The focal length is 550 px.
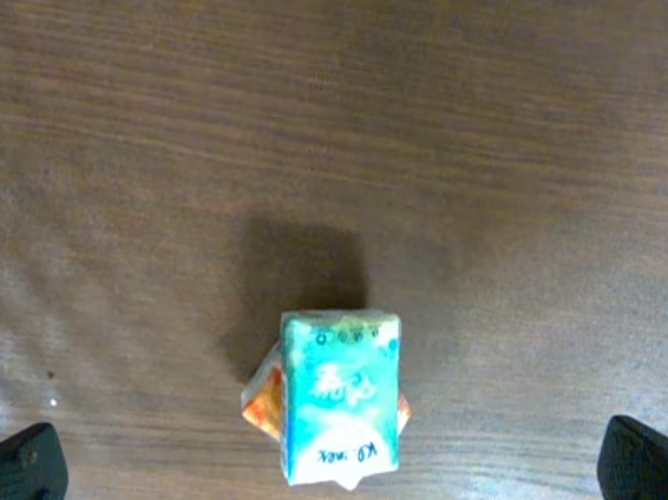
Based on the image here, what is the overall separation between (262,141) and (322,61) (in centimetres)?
4.7

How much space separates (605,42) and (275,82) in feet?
0.520

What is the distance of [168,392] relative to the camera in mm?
290

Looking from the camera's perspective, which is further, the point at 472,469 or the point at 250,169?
the point at 472,469

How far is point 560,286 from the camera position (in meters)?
0.286

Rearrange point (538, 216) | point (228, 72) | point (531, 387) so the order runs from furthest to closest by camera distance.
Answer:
point (531, 387), point (538, 216), point (228, 72)

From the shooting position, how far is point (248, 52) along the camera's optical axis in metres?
0.253

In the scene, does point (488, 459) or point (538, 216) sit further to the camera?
point (488, 459)

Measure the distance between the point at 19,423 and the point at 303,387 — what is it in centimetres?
17.0

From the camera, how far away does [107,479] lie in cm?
30.0

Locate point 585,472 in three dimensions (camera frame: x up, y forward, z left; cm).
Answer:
(-13.0, 31.2, -14.6)

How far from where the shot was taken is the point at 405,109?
26.2 centimetres

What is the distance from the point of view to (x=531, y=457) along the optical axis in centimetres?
30.9

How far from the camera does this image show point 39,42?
0.249 metres

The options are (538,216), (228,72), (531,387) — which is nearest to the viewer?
(228,72)

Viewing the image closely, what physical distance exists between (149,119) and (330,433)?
6.62 inches

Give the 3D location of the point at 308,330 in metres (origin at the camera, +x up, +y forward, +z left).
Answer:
(-0.035, 0.234, 0.011)

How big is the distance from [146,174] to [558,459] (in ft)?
0.900

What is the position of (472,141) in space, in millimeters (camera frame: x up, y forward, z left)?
(53, 267, -68)

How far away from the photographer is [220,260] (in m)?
0.275

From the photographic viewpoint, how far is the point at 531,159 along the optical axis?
27.0 centimetres

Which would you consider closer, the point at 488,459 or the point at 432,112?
the point at 432,112
